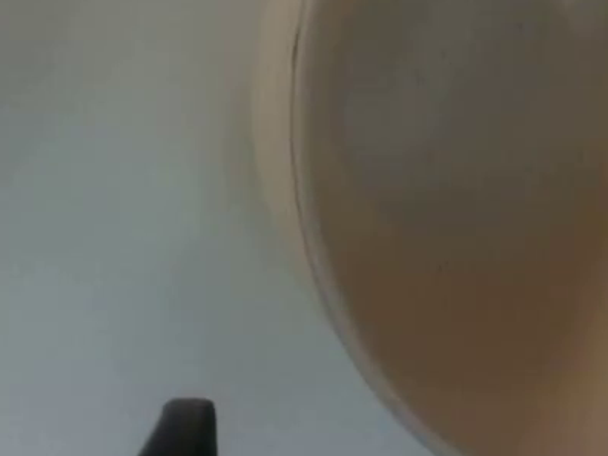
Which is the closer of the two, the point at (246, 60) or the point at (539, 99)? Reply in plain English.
The point at (246, 60) is closer.
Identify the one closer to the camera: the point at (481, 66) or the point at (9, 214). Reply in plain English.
Closer: the point at (9, 214)
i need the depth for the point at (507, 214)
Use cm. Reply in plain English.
I'd say 23.6 centimeters.
